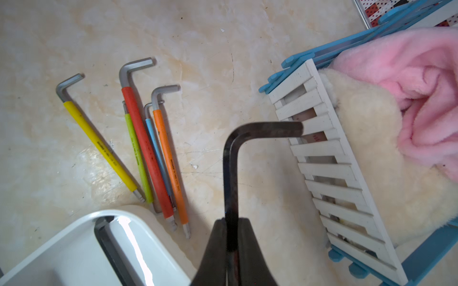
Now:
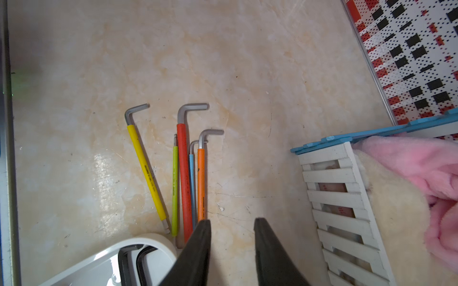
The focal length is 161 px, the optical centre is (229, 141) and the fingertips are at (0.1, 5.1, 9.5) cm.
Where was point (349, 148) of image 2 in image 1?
[311, 66]
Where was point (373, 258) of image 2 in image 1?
[346, 173]
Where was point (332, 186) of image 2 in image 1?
[303, 116]
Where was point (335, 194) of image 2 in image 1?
[305, 122]
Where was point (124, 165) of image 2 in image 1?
[75, 147]
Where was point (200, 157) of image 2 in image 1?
[157, 119]
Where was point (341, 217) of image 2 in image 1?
[315, 143]
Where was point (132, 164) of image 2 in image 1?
[84, 143]
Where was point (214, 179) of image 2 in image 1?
[180, 139]
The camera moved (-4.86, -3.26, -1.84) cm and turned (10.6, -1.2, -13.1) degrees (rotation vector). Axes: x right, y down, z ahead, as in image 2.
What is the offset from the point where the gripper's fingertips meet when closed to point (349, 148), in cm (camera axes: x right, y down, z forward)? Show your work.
Same point in image 1: (311, 66)
Lens distortion: small, but non-square pixels can throw off triangulation
Depth: about 22.5 cm
Right of the camera = (x - centre x) * depth / focal length = (349 - 229) * 22.5 / 161 = 16.8 cm
Down from the camera = (y - centre y) * depth / focal length = (148 - 141) * 22.5 / 161 = 1.0 cm
Offset = (right, down, depth) - fingertips = (16.8, 1.0, 22.5) - (0.1, 5.1, 9.5) = (16.7, -4.1, 13.0) cm
If I closed now, would that point be between the fingertips? no
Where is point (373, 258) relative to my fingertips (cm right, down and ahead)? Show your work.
Same point in image 1: (346, 173)
Lens distortion: small
Corrected for the turn = (346, 173) rotated by (-10.6, 1.2, 13.1) degrees = (345, 235)
Disparity in x = 345 - 373 = -28 px
Pixels from centre = 345 - 229 = 116 px
Depth = (focal length * move right - pixels from centre * move ahead) / disparity = (161 * (-4.86) - 116 * (-1.84)) / (-28) = (-782.46 - (-213.44)) / (-28) = -569.02 / (-28) = 20.3 cm
Right of the camera: about 18.2 cm
Down from the camera: about 13.9 cm
Offset = (right, down, depth) - fingertips = (18.2, 13.9, 20.3) - (0.1, 5.1, 9.5) = (18.1, 8.8, 10.8) cm
If I closed now, would that point be between the fingertips? no
